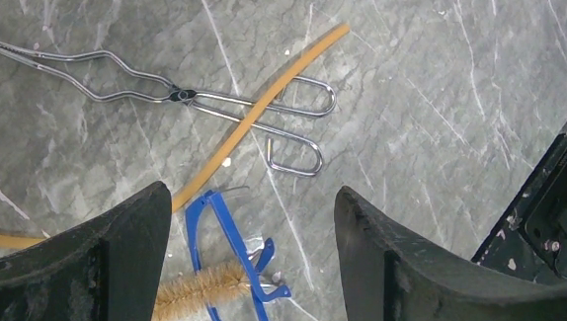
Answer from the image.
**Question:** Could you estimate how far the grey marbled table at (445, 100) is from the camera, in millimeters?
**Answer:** It's roughly 387 millimeters from the lens.

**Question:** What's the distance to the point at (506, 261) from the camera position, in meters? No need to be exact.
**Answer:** I'd estimate 0.41 meters.

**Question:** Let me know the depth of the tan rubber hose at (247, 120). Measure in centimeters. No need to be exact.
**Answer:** About 31 centimeters.

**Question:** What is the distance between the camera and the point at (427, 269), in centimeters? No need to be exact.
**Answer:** 8 centimeters, roughly.

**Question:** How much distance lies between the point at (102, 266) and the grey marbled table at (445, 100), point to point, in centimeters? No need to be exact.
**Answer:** Looks like 36 centimeters.

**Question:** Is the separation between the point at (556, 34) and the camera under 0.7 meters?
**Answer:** yes

